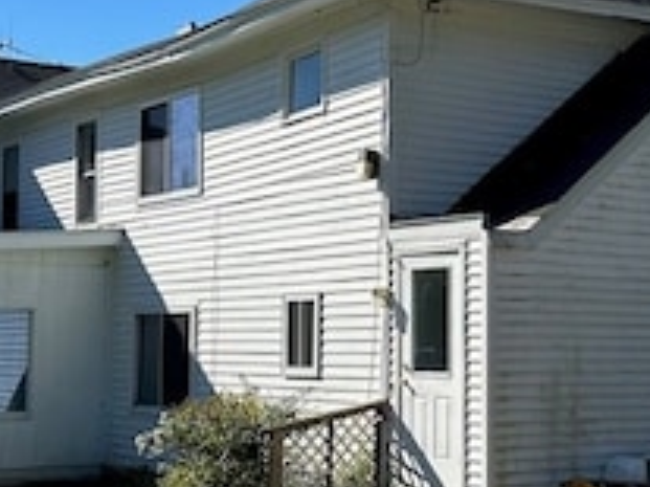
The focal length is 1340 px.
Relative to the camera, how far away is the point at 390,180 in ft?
41.2

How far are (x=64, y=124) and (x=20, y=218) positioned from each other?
6.27 ft

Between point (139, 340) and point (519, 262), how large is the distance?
663cm

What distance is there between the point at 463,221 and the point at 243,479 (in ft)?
9.86

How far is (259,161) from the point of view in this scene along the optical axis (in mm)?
14705

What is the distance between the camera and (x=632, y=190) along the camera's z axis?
12.1 m

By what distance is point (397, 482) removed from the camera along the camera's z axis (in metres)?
12.2

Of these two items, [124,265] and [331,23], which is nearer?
[331,23]

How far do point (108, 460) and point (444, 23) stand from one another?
23.3ft

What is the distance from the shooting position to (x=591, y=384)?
11.8 m

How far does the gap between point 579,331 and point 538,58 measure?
316 cm

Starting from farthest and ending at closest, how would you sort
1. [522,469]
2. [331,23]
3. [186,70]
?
1. [186,70]
2. [331,23]
3. [522,469]

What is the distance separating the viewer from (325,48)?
13666mm

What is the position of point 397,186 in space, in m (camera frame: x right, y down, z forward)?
(0.69, -0.53, 12.57)

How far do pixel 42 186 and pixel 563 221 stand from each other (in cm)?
988

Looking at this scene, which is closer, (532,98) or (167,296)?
(532,98)

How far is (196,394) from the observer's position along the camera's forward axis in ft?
50.7

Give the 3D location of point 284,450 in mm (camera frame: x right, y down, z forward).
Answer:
(-355, 1868, 12116)

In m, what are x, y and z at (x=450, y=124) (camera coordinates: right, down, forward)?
(1.22, -1.15, 12.88)

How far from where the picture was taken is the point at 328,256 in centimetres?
1340

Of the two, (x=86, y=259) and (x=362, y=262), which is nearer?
(x=362, y=262)

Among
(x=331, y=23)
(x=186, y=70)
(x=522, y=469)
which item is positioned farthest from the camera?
(x=186, y=70)

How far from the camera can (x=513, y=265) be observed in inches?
447
